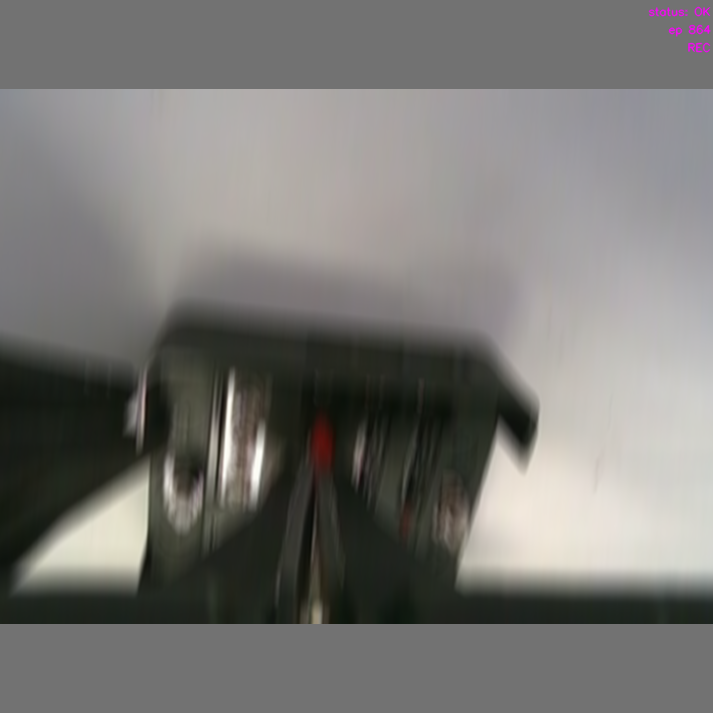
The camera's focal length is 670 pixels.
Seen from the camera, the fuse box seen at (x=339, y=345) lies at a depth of 159 millimetres.
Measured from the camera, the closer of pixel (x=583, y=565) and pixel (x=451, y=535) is pixel (x=451, y=535).
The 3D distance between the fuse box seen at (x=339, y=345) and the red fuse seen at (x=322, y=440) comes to 23 millimetres.
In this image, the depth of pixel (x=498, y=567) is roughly 207 millimetres.
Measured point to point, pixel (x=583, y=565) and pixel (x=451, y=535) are 66 millimetres apart.
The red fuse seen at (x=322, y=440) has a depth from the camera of 153 millimetres.
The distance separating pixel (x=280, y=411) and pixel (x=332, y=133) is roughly 64 millimetres.
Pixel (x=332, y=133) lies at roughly 152 millimetres from the camera.
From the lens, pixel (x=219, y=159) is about 152 millimetres away.
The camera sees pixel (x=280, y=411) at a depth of 151 millimetres.
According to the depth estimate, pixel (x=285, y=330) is 163 millimetres from the camera.
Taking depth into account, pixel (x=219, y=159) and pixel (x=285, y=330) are 42 millimetres apart.
